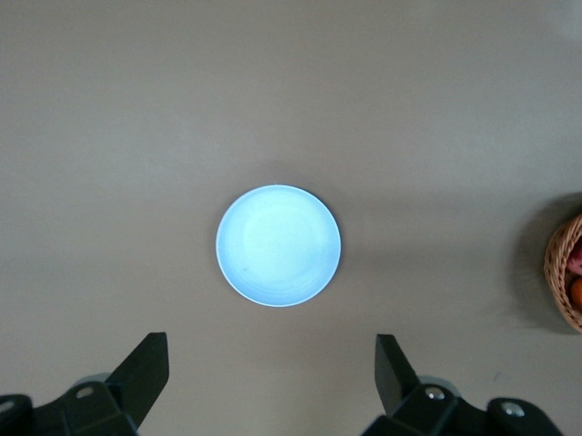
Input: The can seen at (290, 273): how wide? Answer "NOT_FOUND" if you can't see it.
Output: NOT_FOUND
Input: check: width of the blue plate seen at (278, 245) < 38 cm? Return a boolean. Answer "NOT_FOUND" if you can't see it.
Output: true
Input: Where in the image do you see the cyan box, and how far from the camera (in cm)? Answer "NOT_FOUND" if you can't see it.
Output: NOT_FOUND
